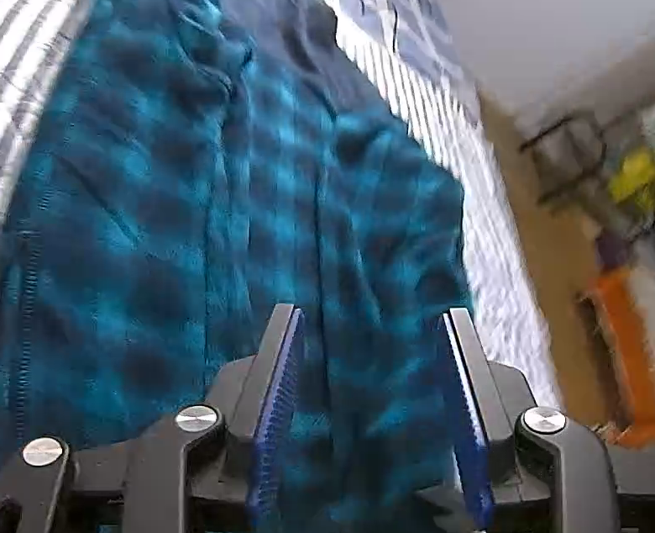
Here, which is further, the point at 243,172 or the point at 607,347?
the point at 607,347

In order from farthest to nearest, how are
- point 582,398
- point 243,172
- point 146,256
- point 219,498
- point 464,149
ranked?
point 582,398 → point 464,149 → point 243,172 → point 146,256 → point 219,498

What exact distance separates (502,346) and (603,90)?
92.90 inches

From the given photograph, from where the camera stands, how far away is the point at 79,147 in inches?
11.02

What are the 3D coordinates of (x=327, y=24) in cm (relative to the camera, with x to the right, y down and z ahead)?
(-0.4, -29.1, 57.7)

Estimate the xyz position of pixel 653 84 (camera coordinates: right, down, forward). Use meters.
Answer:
(1.800, -0.958, 2.305)

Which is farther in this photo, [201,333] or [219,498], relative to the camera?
[201,333]

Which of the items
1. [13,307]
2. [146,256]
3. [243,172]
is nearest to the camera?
[13,307]

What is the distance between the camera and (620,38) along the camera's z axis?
6.730ft

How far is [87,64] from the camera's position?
0.305m

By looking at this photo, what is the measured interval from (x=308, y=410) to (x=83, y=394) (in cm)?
17.6

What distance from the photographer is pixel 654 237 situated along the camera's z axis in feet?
8.791

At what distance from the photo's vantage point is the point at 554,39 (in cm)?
206.5

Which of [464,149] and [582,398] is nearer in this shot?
[464,149]

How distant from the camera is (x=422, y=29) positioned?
3.349ft

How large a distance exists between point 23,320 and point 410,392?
0.920 feet

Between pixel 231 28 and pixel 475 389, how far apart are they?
0.429m

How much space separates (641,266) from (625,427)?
2.304 ft

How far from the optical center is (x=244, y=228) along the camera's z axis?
0.360 meters

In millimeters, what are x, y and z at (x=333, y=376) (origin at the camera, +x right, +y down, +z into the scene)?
(4, 83, 386)

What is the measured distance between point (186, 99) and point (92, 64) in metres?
0.074

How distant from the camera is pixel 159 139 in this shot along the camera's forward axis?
325 mm

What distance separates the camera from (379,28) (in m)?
0.830
